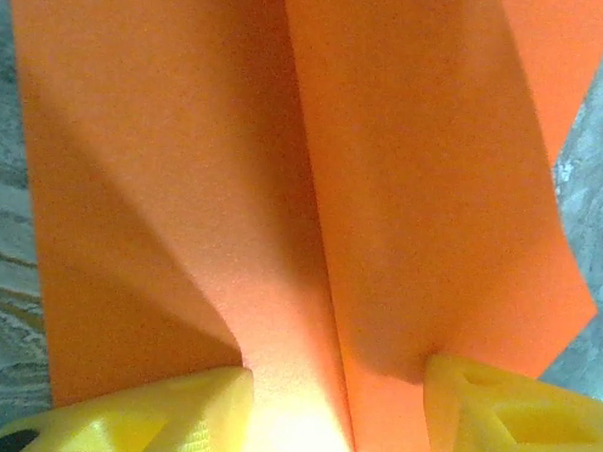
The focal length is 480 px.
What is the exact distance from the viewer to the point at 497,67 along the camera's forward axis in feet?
0.264

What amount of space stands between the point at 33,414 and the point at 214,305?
1.19 inches

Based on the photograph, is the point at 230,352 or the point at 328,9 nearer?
the point at 328,9

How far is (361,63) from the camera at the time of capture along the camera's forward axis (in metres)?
0.069

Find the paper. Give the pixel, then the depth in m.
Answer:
(412, 153), 0.080 m

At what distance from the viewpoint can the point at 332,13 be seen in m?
0.064

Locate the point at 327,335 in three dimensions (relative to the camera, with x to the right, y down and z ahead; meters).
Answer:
(0.005, 0.022, 0.095)

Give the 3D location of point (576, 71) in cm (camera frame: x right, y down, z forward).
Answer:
(5.8, -3.2, 9.5)

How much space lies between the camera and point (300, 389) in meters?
0.099

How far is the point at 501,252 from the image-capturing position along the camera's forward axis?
0.101m

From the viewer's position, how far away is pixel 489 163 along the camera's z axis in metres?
0.089

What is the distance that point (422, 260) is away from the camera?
0.301ft

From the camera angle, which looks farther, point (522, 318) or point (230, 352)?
point (522, 318)

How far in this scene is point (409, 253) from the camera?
0.293ft

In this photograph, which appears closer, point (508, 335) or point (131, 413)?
point (131, 413)

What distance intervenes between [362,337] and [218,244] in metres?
0.039

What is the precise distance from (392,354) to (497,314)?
0.029 metres

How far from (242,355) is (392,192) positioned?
0.039m
